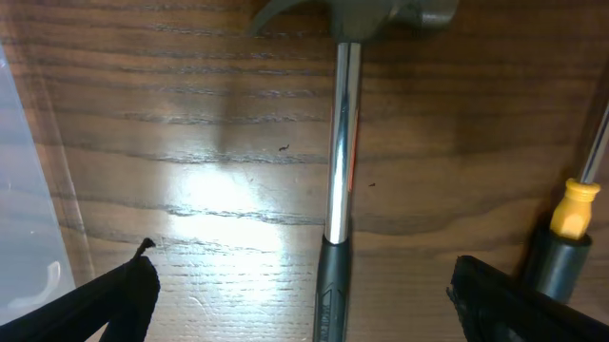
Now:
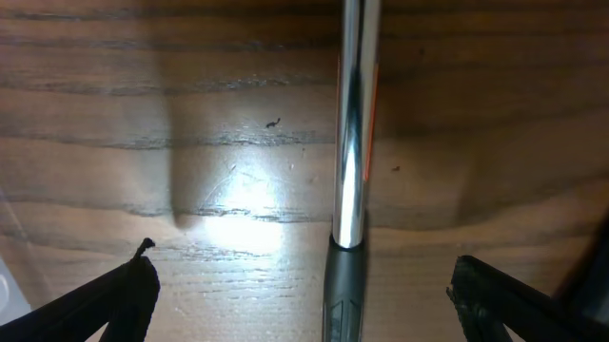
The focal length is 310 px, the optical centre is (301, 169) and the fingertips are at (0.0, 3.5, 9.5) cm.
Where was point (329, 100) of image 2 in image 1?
[325, 133]
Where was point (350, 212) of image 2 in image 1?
[338, 215]
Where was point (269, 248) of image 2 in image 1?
[274, 246]
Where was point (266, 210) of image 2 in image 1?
[275, 214]
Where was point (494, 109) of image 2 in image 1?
[442, 144]
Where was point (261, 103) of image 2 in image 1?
[276, 133]
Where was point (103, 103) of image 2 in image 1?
[162, 128]
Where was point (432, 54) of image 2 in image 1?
[397, 104]
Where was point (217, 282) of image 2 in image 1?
[230, 275]
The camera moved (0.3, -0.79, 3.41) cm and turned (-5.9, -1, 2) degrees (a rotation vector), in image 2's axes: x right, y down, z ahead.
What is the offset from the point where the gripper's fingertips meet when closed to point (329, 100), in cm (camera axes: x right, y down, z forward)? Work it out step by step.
In image 1: (325, 133)
Lens distortion: small
Without the rotation = (325, 133) rotated by (5.9, 1, -2) degrees = (329, 99)
Shift in y = 99 − 100 = -1 px, too small to triangulate
Estimated depth ≈ 8.8 cm
Right of the camera = (x − centre x) × depth / focal length = (329 − 301) × 8.8 / 310 = 0.8 cm
Down from the camera = (y − centre y) × depth / focal length = (100 − 169) × 8.8 / 310 = -2.0 cm
From the fingertips = (right, down, depth) − fingertips = (0.8, -2.0, 8.8) − (0.0, 3.5, 9.5) = (0.8, -5.5, -0.7) cm
Between the fingers? no
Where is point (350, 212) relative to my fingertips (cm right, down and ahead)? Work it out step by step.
In image 1: (338, 215)
Lens distortion: small
Without the rotation = (338, 215) rotated by (5.9, 1, -2) degrees = (344, 181)
Shift in y = 181 − 212 = -31 px
Pixels from centre = 181 − 169 = 12 px
Depth = (focal length × move down − pixels from centre × move ahead) / shift = (310 × (-0.79) − 12 × 3.41) / (-31) = (-244.9 − 40.92) / (-31) = -285.82 / (-31) = 9.2 cm
Right of the camera = (x − centre x) × depth / focal length = (350 − 301) × 9.2 / 310 = 1.5 cm
Down from the camera = (y − centre y) × depth / focal length = (212 − 169) × 9.2 / 310 = 1.3 cm
From the fingertips = (right, down, depth) − fingertips = (1.5, 1.3, 9.2) − (0.0, 3.5, 9.5) = (1.5, -2.2, -0.3) cm
Between the fingers? no
